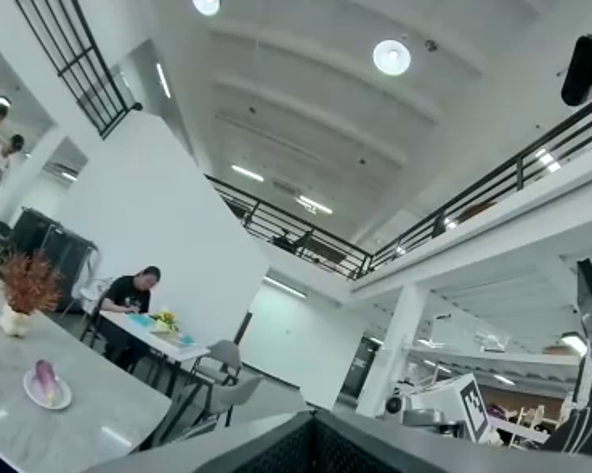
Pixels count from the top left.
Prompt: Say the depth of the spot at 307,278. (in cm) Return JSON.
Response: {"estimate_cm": 504.2}

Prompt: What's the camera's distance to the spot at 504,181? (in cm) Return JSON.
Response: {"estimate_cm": 222.9}

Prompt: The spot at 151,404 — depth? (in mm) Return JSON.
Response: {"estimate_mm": 613}

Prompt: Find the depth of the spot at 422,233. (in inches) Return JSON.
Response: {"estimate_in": 160.1}

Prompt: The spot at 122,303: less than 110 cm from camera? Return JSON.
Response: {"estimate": false}

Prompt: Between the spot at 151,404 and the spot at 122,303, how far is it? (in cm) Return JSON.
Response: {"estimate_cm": 171.8}

